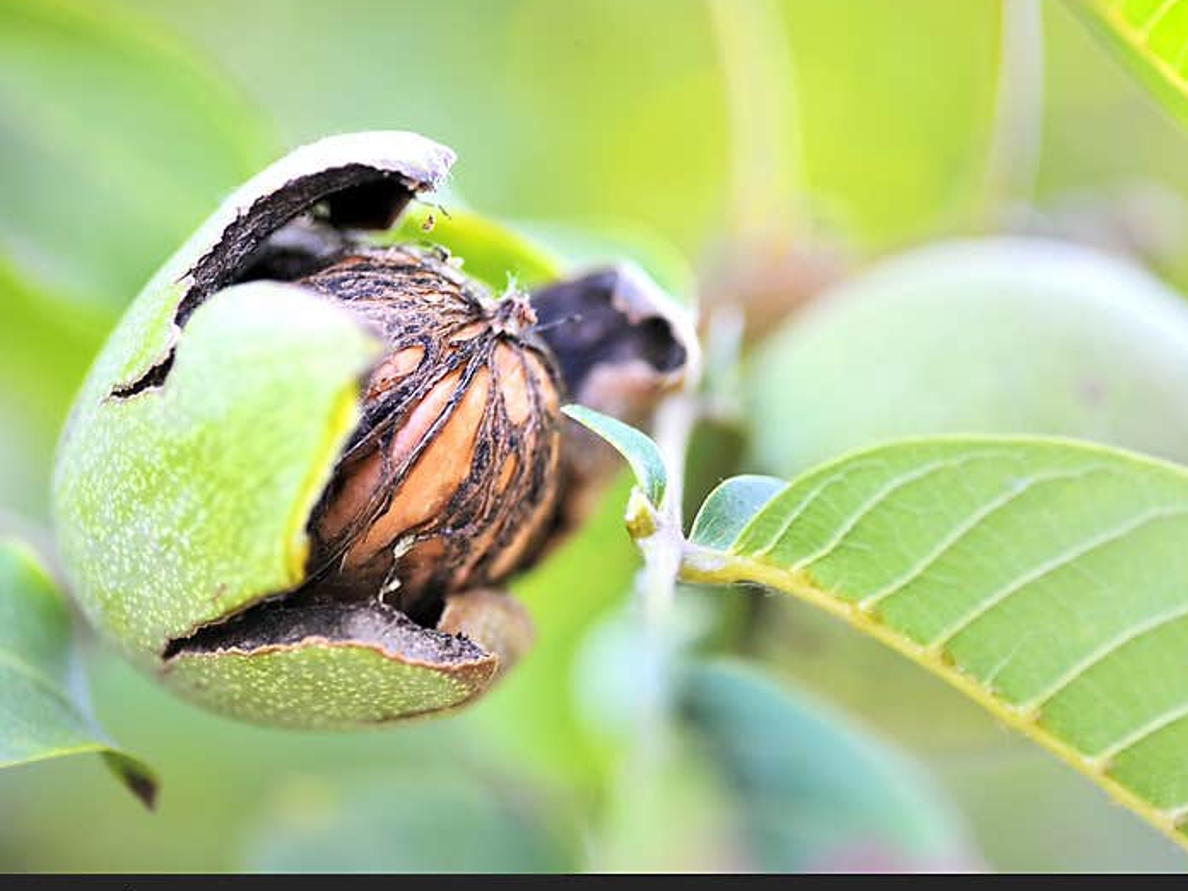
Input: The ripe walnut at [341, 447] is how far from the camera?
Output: 19.9 centimeters
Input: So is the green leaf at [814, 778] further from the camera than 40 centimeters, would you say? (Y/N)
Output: N
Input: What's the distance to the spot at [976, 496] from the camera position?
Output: 20.9 centimeters
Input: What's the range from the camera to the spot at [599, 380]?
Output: 24.5 centimeters
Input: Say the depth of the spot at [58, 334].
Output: 28.5 centimeters
